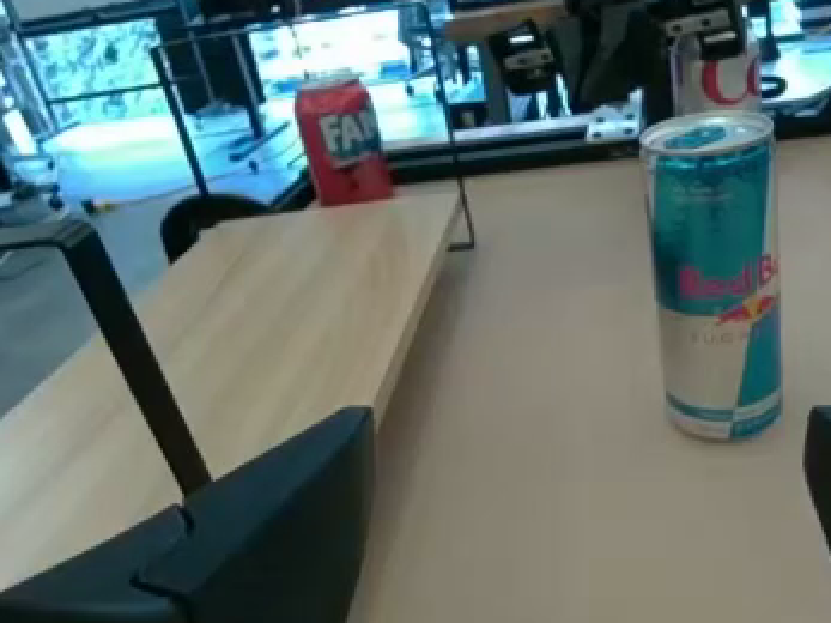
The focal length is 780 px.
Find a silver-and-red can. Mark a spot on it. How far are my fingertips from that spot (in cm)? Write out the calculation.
Where the fingertips would meet: pixel (592, 442), depth ≈ 11.0 cm
Silver-and-red can: pixel (334, 106), depth ≈ 60.8 cm
Forward = object depth − fingertip depth = 60.8 − 11.0 = 49.8 cm
Right of the fingertips ≈ -15.6 cm
Down from the fingertips ≈ -17.6 cm
Total distance = √(forward² + right² + down²) = √(49.8² + (-15.6)² + (-17.6)²) = 55.1 cm
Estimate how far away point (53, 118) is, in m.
3.26
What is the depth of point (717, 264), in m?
0.31
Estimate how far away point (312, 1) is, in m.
3.08
